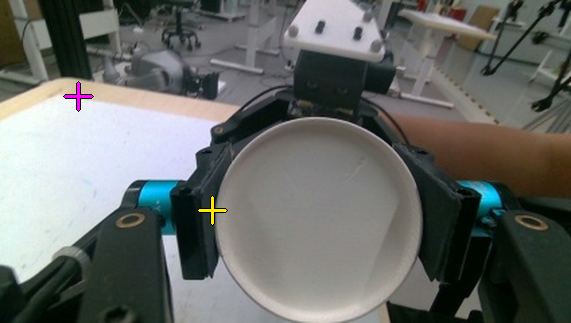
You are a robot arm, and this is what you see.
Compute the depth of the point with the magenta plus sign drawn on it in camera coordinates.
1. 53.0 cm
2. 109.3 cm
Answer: 1
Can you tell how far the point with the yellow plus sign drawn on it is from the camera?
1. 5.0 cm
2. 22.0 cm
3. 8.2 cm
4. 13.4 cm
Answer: 3
